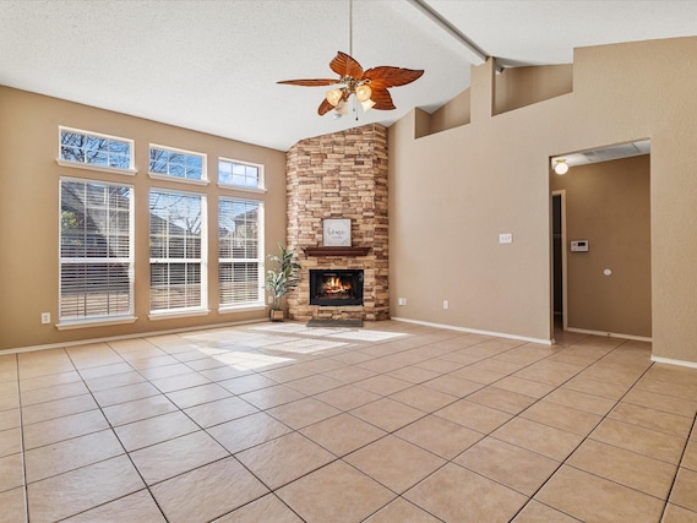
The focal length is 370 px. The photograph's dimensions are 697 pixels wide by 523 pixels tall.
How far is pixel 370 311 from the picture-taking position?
6.63 m

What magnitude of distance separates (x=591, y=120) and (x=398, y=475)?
4.53 m

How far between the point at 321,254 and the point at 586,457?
5.04m

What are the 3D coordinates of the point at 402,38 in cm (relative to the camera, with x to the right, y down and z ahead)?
(65, -268, 442)

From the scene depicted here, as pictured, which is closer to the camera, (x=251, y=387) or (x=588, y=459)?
(x=588, y=459)

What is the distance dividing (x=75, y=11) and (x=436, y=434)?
15.0ft

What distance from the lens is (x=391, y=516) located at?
1.59 m

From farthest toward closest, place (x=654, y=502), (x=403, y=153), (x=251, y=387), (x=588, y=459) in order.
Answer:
(x=403, y=153), (x=251, y=387), (x=588, y=459), (x=654, y=502)

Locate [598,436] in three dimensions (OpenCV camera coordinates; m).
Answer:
(1.55, 1.09, 2.27)

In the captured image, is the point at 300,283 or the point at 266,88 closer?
the point at 266,88

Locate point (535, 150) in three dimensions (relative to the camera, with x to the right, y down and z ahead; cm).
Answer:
(244, -145, 479)

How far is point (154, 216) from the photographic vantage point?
5516 mm

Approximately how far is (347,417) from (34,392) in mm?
2678

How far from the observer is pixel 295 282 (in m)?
6.78

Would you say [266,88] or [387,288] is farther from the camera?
[387,288]

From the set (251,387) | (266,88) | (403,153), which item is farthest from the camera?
(403,153)

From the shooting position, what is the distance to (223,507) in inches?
65.0

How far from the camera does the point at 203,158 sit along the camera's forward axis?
239 inches

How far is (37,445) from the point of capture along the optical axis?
87.8 inches

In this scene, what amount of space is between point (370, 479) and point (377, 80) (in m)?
3.00

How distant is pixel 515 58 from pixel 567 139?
1.37 meters

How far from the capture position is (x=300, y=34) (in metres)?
4.02

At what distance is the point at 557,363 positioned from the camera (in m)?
3.91
